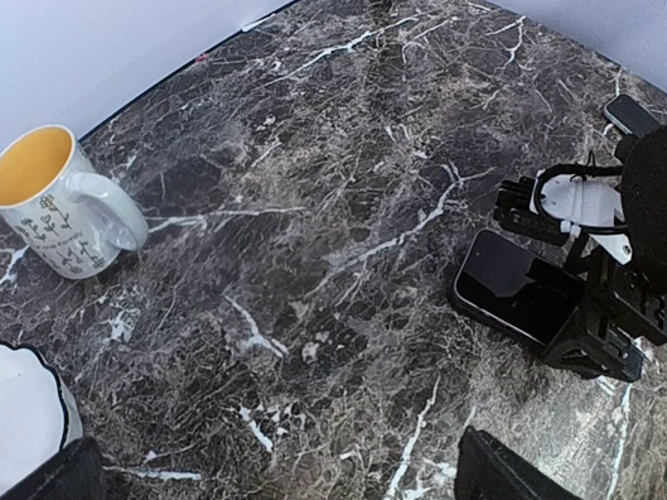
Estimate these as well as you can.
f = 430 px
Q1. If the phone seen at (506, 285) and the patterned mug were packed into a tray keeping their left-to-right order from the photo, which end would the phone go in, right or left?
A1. right

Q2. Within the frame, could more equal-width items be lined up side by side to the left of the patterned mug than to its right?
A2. no

